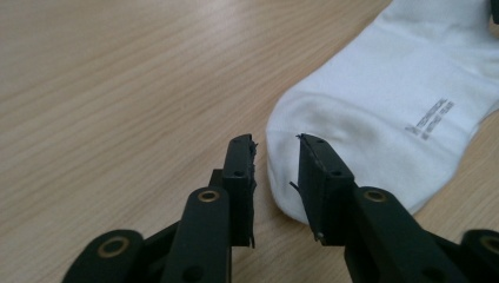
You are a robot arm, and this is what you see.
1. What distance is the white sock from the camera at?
135 mm.
